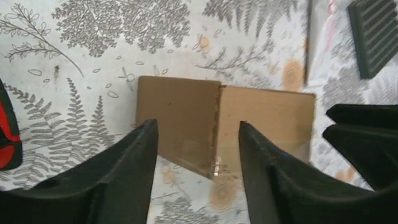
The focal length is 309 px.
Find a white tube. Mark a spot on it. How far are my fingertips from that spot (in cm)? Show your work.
Where the fingertips would meet: at (197, 129), depth ≈ 14.9 cm
White tube: at (320, 19), depth ≈ 40.1 cm
Forward = object depth - fingertip depth = 40.1 - 14.9 = 25.2 cm
Right of the fingertips ≈ 15.8 cm
Down from the fingertips ≈ -11.3 cm
Distance = √(forward² + right² + down²) = √(25.2² + 15.8² + (-11.3)²) = 31.8 cm
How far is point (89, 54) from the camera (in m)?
0.24
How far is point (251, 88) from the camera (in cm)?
20.3
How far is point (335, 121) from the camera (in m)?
0.25
